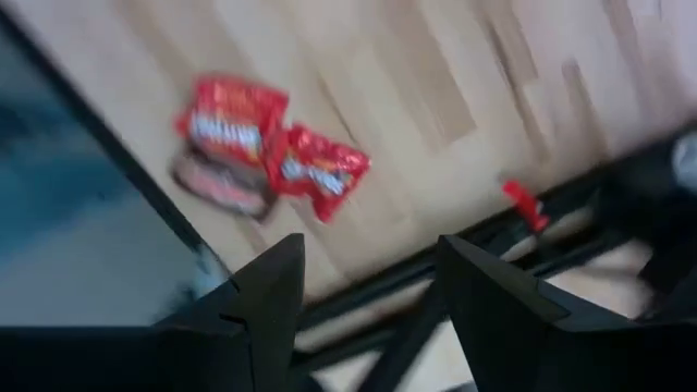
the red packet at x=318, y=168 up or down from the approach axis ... down
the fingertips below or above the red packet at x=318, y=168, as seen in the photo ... below
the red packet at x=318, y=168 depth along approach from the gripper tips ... 7.8 in
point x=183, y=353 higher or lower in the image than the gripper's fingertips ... lower
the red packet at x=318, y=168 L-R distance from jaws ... left by 1.4 in
